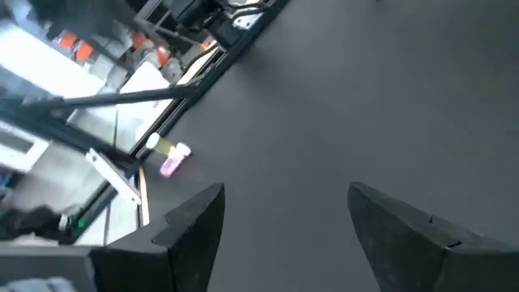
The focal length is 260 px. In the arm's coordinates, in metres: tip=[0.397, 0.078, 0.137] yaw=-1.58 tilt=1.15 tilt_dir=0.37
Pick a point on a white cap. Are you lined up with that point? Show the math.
White cap: at (182, 148)
Where the gripper would land if lowered vertically: (396, 260)
Gap right in the picture: about -0.300 m
Gap up in the picture: about 0.237 m
Picture right, in the arm's axes = (cos(yaw), sin(yaw)) = (cos(-1.58), sin(-1.58)) = (-0.009, -1.000)
Picture up, in the arm's axes = (-sin(yaw), cos(yaw)) = (1.000, -0.009)
Move = gap right * picture right + gap up * picture up = -0.300 * (-0.009, -1.000) + 0.237 * (1.000, -0.009) = (0.240, 0.298) m
Target = tip + move = (0.397, 0.078) + (0.240, 0.298) = (0.637, 0.376) m
Distance to move = sqrt(0.240^2 + 0.298^2) = 0.383 m
Lined up (within 0.02 m)? 0.383 >= 0.02, so no
